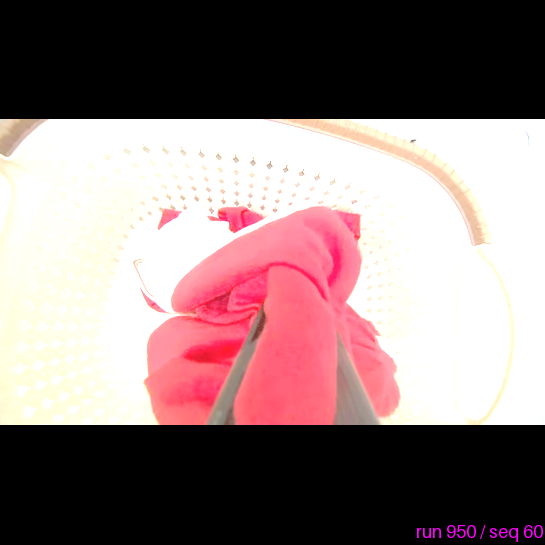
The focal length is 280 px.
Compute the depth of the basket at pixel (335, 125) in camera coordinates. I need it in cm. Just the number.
17.8
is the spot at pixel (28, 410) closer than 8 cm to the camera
Nope
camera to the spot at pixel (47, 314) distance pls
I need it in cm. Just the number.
20.5
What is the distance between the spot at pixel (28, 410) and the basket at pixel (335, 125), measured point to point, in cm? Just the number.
26.0
